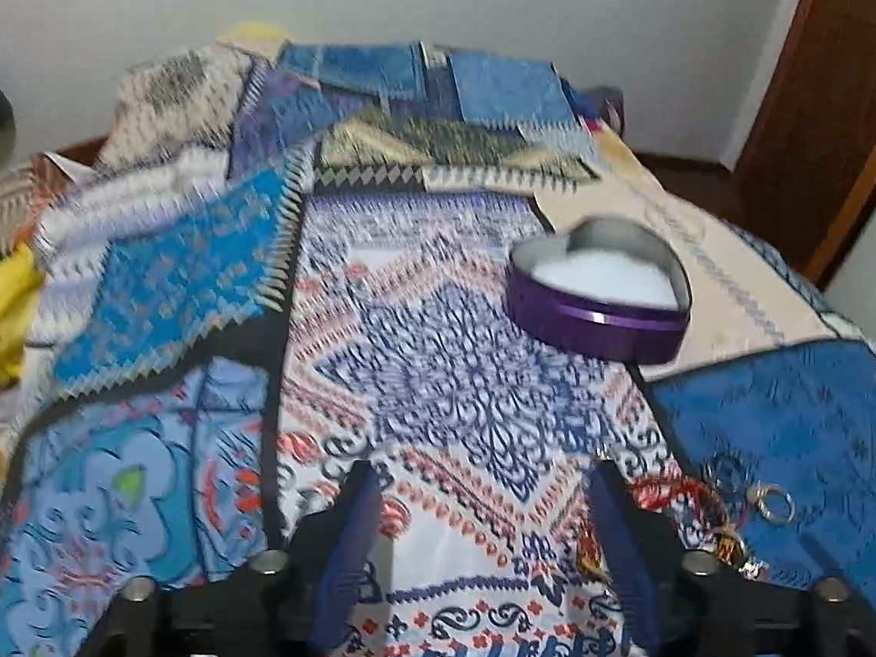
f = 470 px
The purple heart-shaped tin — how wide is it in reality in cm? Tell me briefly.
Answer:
9.4 centimeters or so.
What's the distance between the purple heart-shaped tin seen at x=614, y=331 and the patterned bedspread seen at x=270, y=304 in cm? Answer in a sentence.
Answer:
My estimate is 16.5 centimeters.
